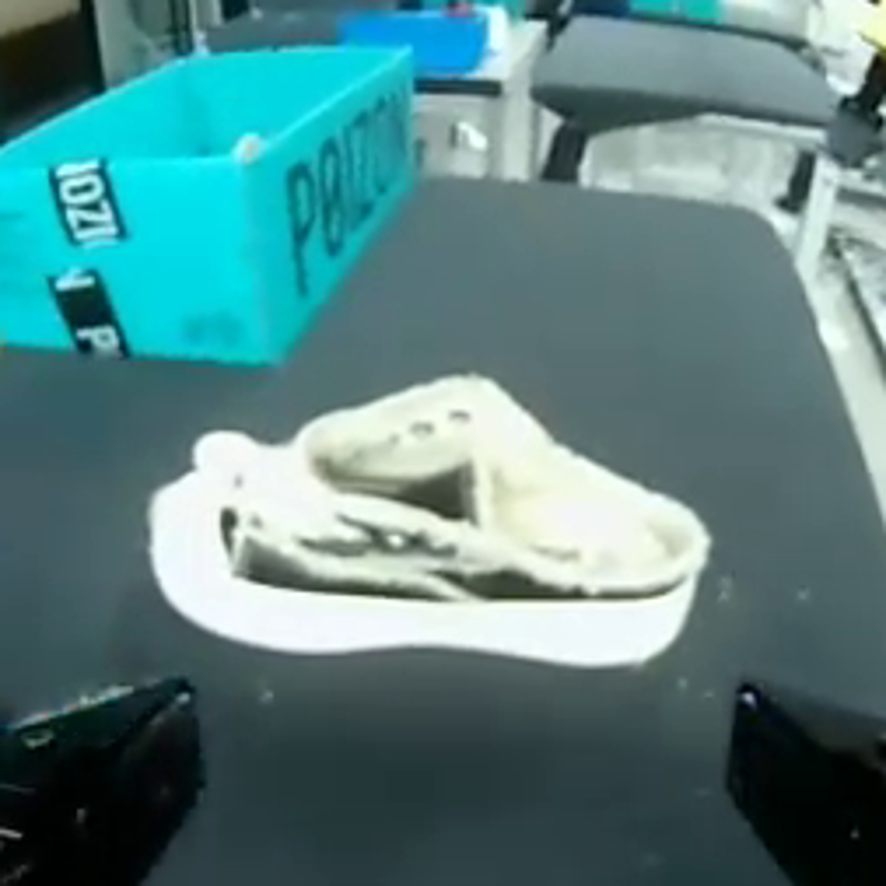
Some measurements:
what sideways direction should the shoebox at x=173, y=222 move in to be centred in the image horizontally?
Right.
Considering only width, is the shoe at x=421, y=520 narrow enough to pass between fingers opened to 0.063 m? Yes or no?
No.
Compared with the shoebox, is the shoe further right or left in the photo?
Right.
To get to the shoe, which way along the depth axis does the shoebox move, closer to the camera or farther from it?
Closer.
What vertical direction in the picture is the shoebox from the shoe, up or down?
Up.
